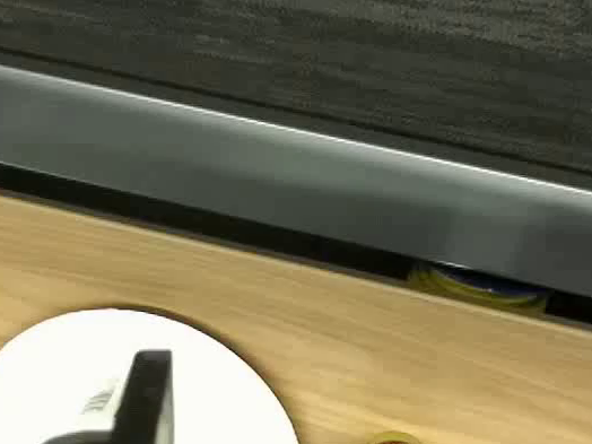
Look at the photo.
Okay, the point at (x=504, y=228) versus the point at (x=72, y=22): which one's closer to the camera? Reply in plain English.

Looks like the point at (x=504, y=228).

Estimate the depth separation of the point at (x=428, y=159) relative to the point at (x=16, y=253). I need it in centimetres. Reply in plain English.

It's 79 centimetres farther away.

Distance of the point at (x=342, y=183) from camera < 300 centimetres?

yes

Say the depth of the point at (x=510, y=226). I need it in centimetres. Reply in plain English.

130 centimetres from the camera.

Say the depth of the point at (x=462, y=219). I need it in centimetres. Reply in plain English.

Depth: 130 centimetres.

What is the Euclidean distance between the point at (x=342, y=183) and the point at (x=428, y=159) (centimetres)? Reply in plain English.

About 13 centimetres, straight-line.

